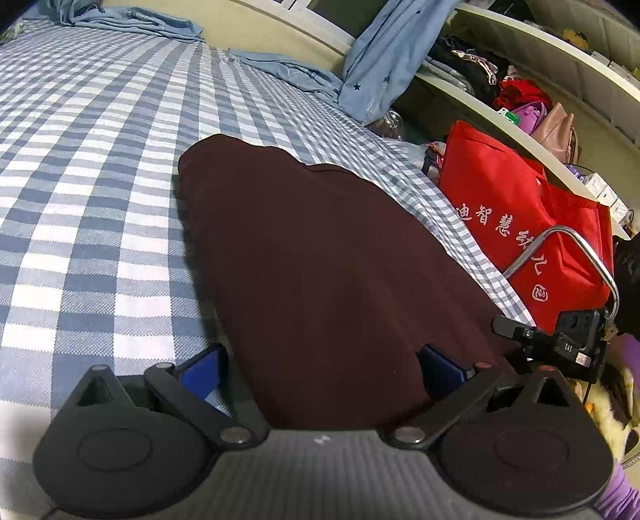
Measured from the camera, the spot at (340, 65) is 1147 mm away.
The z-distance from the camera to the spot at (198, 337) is 145 mm.
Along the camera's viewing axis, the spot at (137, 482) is 37 mm out.
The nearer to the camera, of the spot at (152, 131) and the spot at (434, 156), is the spot at (152, 131).
